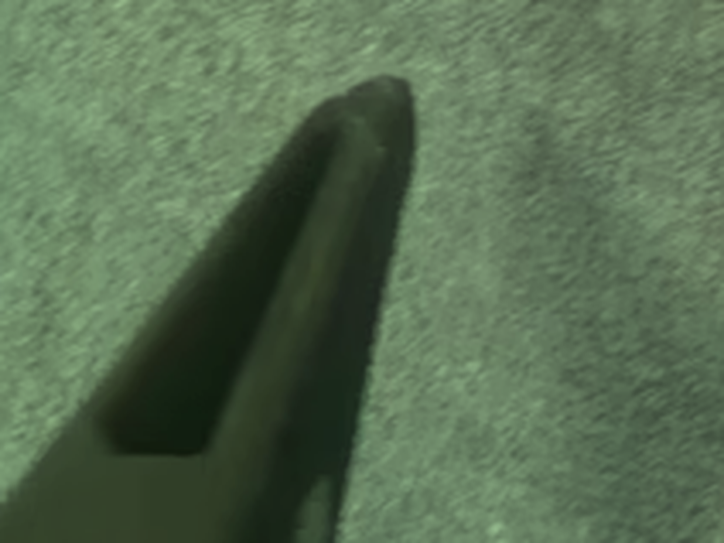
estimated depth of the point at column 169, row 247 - 7 inches
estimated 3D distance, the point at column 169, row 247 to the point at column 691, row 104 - 3 inches
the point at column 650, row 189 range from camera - 6 inches
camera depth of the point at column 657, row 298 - 7 inches
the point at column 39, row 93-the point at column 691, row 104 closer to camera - the point at column 691, row 104
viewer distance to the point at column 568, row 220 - 7 inches
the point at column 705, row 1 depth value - 6 inches
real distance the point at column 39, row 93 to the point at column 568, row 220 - 3 inches
